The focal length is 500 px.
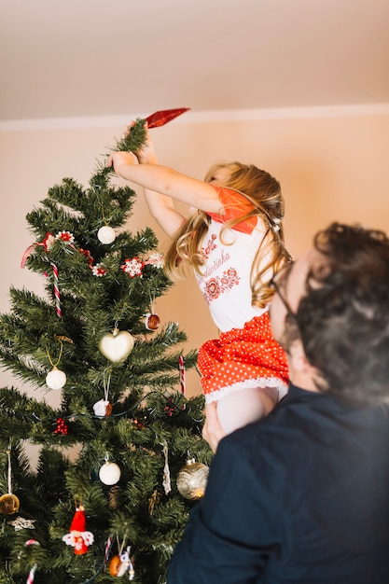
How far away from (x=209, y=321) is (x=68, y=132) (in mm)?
1030

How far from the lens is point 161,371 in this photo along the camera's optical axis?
4.25 ft

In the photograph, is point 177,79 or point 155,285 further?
point 177,79

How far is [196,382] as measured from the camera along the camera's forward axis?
2113mm

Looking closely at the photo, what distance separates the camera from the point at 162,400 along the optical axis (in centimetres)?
125

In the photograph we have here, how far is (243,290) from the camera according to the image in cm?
118

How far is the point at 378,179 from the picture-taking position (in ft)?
7.11

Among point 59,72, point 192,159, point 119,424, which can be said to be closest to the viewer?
point 119,424

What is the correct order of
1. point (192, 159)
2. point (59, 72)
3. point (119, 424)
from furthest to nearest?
point (192, 159) > point (59, 72) > point (119, 424)

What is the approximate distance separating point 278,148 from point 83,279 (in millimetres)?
1313

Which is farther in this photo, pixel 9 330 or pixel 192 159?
pixel 192 159

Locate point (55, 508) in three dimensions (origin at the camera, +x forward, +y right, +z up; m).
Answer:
(1.05, -0.29, -0.45)

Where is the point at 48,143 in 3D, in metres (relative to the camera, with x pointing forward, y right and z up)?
(2.19, -0.64, 0.65)

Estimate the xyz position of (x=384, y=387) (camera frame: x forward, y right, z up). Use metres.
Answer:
(0.66, 0.25, -0.13)

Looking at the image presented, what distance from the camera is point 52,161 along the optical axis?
218cm

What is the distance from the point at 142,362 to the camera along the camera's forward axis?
1.19 m

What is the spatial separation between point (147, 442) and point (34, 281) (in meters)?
1.16

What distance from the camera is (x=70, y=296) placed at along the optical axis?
1.26 m

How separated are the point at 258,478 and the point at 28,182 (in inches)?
73.0

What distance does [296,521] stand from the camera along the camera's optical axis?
657 mm

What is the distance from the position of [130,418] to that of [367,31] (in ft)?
4.75

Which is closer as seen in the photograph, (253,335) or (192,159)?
(253,335)

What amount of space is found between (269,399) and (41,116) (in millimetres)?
1698
